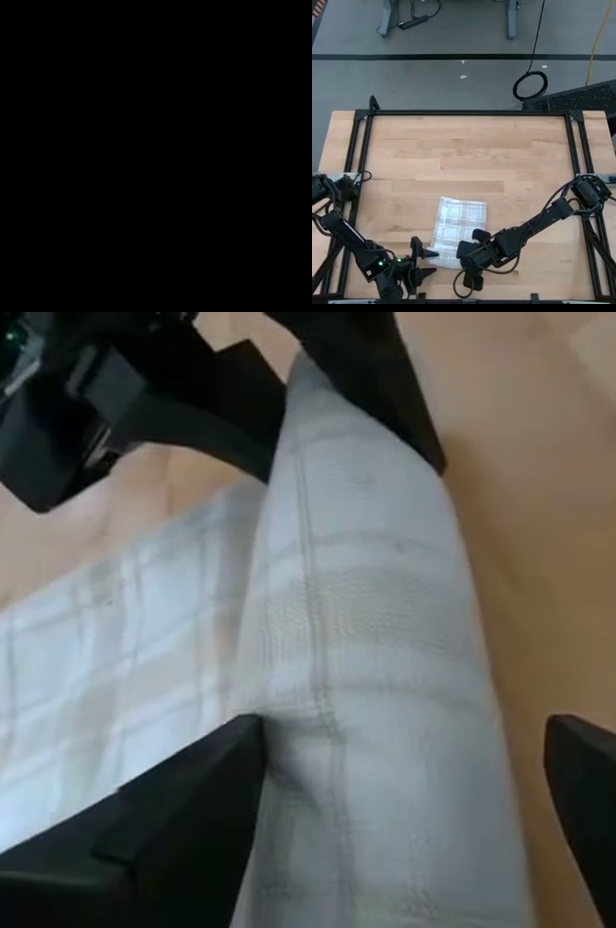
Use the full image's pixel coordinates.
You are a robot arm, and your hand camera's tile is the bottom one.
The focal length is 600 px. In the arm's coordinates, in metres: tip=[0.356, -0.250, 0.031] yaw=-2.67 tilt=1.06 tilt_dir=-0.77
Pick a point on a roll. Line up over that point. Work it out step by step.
Roll: at (363, 643)
Where the gripper would land: (404, 753)
Error right in the picture ≈ -0.003 m
Error up in the picture ≈ 0.022 m
Picture right, in the arm's axes = (cos(yaw), sin(yaw)) = (cos(-2.67), sin(-2.67)) = (-0.891, -0.454)
Picture up, in the arm's axes = (-sin(yaw), cos(yaw)) = (0.454, -0.891)
Move = error right * picture right + error up * picture up = -0.003 * (-0.891, -0.454) + 0.022 * (0.454, -0.891) = (0.013, -0.018) m
Goal = tip + move = (0.356, -0.250) + (0.013, -0.018) = (0.369, -0.268) m
Length of the move = sqrt(0.013^2 + (-0.018)^2) = 0.022 m
Lined up before moving (within 0.02 m)? 0.022 >= 0.02, so no
